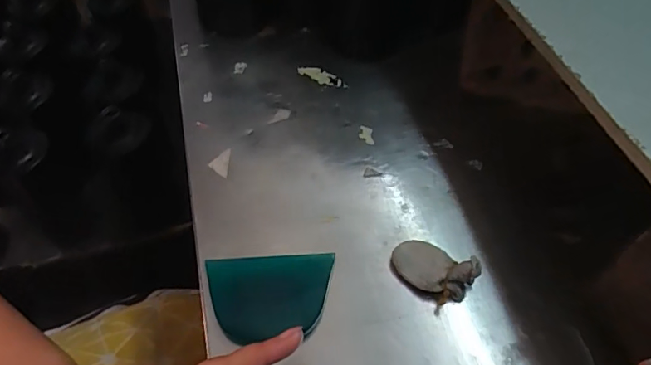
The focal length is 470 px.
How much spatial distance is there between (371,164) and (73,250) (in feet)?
1.746

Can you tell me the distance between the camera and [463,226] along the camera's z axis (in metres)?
0.348

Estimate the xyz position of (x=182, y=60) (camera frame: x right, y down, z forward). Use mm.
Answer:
(-142, -120, 467)

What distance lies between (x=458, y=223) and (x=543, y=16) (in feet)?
0.576

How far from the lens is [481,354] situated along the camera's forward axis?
289 mm

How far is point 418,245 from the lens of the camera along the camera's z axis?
322 millimetres

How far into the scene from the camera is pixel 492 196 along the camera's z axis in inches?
14.37

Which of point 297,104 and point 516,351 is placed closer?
point 516,351

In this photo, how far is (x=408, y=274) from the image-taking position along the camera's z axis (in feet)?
1.028

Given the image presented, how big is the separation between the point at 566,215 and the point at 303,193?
0.197 meters

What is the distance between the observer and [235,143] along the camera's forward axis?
1.296 ft

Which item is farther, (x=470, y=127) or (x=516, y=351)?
(x=470, y=127)

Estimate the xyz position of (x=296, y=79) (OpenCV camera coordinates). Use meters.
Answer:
(-0.028, -0.098, 0.445)

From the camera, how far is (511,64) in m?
0.394

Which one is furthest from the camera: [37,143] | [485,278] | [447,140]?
[37,143]

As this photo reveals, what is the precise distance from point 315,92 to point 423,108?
100 millimetres

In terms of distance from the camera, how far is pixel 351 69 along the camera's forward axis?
1.495 feet

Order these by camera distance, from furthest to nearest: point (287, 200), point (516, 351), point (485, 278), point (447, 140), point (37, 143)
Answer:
point (37, 143) → point (447, 140) → point (287, 200) → point (485, 278) → point (516, 351)

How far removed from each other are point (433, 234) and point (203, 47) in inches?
11.58

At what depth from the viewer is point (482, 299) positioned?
0.312 m

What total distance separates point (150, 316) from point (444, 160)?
0.295m

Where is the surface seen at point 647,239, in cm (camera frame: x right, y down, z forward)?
(16.9, 3.0, 24.7)

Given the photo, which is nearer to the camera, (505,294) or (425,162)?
(505,294)
